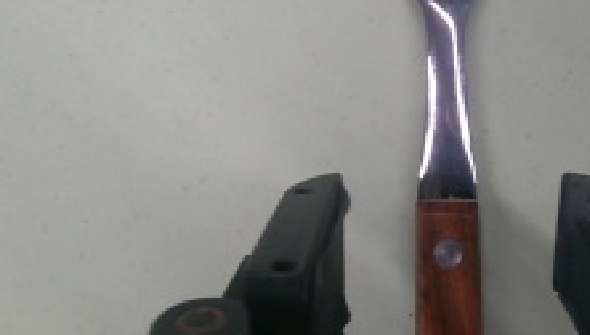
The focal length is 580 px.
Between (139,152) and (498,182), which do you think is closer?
(498,182)

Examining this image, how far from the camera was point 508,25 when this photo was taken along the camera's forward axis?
4.81 inches

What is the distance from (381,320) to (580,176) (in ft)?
0.199

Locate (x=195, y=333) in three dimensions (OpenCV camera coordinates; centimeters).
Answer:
(-1.1, 1.9, 6.7)

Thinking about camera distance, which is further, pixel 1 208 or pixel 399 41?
pixel 1 208

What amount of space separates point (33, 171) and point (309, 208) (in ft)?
0.321

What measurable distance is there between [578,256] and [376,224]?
56mm

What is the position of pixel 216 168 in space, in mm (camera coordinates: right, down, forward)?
(-18, 0, 144)

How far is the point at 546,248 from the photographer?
0.394 feet

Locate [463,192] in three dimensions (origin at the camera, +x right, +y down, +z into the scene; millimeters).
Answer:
(34, 5, 111)

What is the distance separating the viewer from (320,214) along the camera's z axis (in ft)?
0.282

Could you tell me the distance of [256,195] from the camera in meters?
0.141

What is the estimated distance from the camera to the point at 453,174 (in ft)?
0.397

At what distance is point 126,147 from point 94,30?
0.098 ft

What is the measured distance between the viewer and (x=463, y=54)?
0.409ft

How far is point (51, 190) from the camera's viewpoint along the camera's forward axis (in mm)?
158

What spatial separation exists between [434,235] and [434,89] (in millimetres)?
41

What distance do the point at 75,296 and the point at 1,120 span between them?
0.159ft

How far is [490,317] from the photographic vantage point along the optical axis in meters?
0.124

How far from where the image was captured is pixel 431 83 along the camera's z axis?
126 millimetres

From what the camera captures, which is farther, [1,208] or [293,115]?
[1,208]
